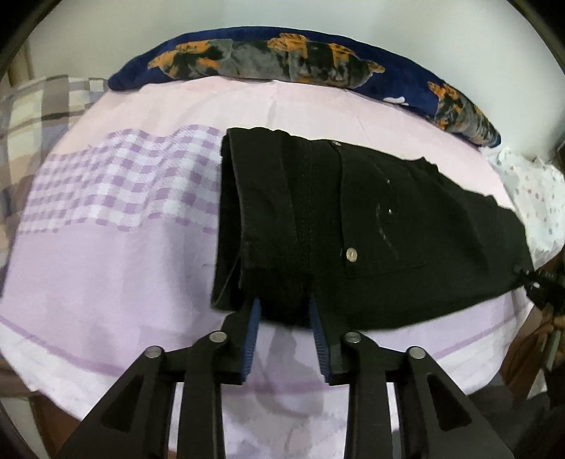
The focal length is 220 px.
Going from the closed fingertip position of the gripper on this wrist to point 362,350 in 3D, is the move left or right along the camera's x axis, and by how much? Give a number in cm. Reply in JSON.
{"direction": "right", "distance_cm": 2.9}

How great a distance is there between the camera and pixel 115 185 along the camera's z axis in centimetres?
17.0

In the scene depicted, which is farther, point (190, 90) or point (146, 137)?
point (190, 90)

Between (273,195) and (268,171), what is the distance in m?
0.021

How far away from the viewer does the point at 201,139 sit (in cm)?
22.1

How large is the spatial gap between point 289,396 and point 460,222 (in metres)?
0.265

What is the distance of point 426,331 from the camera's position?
172mm

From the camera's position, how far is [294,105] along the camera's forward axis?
0.983 feet

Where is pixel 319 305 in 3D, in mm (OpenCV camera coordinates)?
(17, 32, 101)

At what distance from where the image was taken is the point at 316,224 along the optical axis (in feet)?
0.517

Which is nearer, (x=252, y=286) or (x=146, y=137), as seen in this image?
(x=252, y=286)

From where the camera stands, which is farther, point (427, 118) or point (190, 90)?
point (427, 118)

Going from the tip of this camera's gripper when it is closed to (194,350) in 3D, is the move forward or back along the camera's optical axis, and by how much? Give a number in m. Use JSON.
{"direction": "back", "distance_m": 0.065}

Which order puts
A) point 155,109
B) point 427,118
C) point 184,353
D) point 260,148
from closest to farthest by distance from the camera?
point 184,353, point 260,148, point 155,109, point 427,118

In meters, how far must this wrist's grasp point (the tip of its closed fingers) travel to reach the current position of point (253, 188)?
0.071

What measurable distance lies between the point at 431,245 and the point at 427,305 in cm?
6.3

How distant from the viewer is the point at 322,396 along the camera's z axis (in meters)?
0.132

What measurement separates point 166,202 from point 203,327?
0.355 ft

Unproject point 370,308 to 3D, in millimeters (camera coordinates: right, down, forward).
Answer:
(69, 55, 155)

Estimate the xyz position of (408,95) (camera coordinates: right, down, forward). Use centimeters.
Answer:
(28.5, -32.7, 35.5)

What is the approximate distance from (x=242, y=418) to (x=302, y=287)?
0.109m

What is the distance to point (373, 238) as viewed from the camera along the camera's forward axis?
0.171 meters

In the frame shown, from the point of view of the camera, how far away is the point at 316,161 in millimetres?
175

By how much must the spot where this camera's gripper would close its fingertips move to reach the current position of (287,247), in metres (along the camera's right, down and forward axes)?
(0.003, -0.029, 0.002)

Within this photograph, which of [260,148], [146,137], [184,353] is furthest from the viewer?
[146,137]

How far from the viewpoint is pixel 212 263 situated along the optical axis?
0.544 feet

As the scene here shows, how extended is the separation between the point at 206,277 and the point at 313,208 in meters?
0.098
